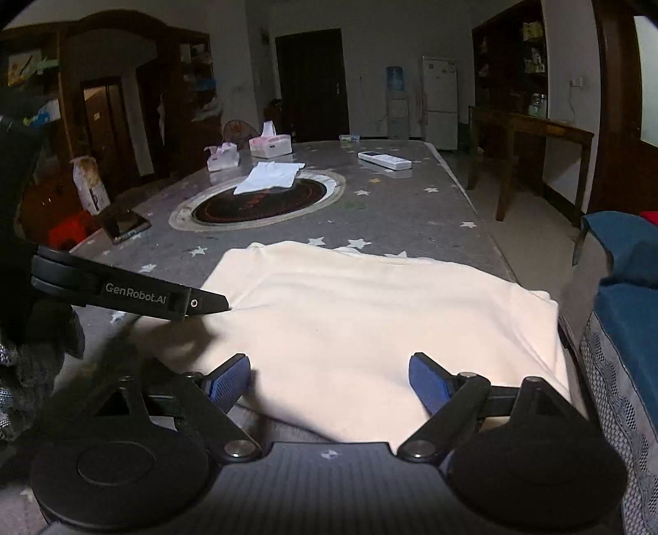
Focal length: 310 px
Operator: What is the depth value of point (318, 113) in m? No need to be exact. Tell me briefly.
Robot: It's 4.2 meters away.
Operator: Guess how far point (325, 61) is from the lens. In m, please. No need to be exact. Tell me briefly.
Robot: Point (325, 61) sits about 3.8 meters away.
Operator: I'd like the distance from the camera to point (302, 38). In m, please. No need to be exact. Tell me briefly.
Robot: Its depth is about 3.6 meters.
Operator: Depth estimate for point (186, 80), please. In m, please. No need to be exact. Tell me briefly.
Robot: Somewhere near 2.9 meters.
